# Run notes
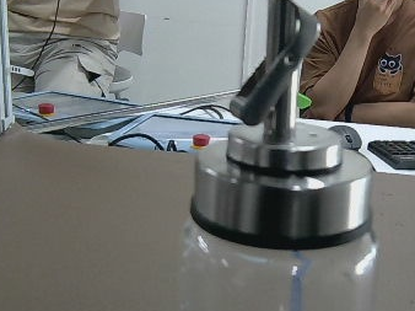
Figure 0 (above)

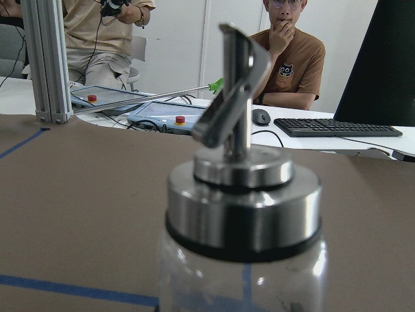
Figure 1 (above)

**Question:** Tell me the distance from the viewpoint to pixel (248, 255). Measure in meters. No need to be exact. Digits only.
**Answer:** 0.2

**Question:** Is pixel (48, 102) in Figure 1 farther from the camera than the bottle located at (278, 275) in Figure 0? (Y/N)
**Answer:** Y.

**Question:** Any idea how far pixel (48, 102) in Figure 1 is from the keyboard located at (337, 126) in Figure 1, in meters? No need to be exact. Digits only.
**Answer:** 0.9

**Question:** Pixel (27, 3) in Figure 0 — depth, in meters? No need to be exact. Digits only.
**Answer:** 1.7

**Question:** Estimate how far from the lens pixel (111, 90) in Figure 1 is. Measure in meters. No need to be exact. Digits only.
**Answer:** 1.2

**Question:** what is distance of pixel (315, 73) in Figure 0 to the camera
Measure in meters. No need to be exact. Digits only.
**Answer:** 1.6

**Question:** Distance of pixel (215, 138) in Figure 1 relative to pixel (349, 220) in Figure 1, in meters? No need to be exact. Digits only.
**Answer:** 0.3

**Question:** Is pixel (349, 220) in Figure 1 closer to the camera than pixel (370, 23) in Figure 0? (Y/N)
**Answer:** Y.

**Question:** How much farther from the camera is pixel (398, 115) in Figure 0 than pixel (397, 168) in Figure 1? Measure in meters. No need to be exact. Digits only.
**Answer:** 0.9

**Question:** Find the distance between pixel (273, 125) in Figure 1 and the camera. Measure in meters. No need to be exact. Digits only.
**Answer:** 1.1

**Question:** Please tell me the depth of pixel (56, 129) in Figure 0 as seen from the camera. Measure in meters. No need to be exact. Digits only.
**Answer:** 1.1

